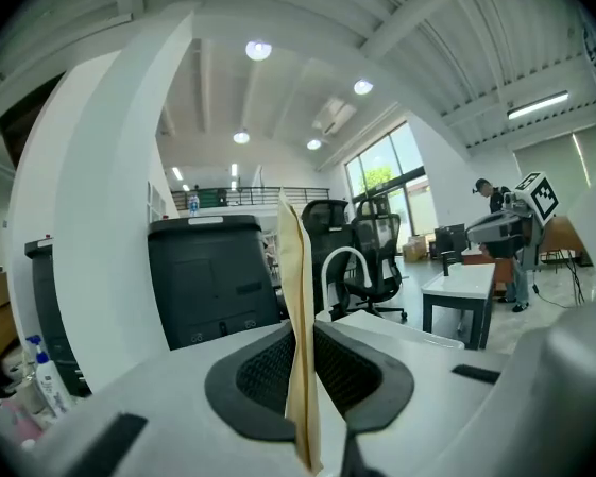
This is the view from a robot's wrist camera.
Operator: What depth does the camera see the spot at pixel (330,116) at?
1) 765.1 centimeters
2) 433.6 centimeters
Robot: 2) 433.6 centimeters
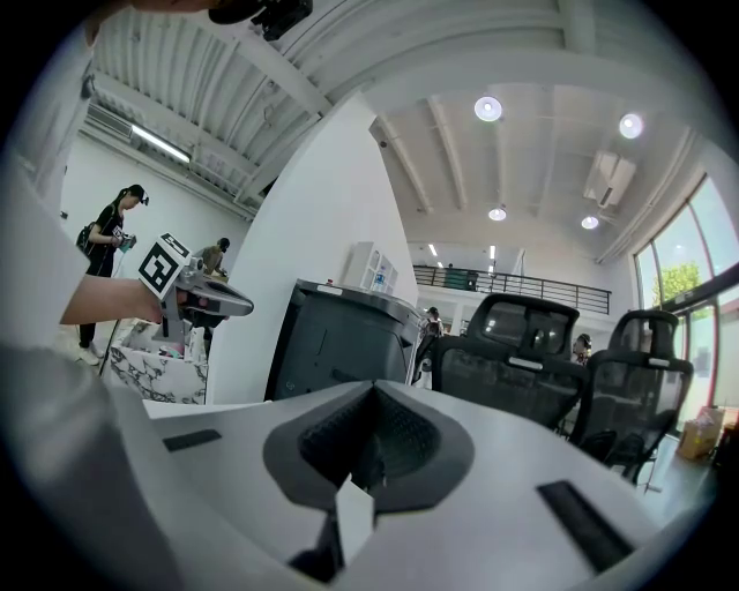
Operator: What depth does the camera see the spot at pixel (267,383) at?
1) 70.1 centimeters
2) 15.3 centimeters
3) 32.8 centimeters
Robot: 1) 70.1 centimeters
